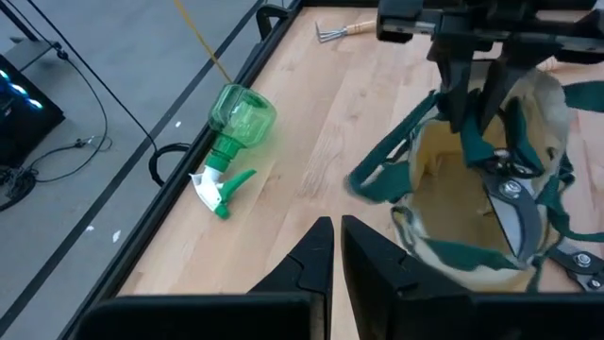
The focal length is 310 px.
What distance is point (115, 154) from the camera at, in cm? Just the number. 177.2
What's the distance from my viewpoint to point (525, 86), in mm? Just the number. 243
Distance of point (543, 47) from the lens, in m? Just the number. 0.221
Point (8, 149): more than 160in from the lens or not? no
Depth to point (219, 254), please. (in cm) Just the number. 36.7
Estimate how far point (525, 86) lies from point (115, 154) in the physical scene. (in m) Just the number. 1.995
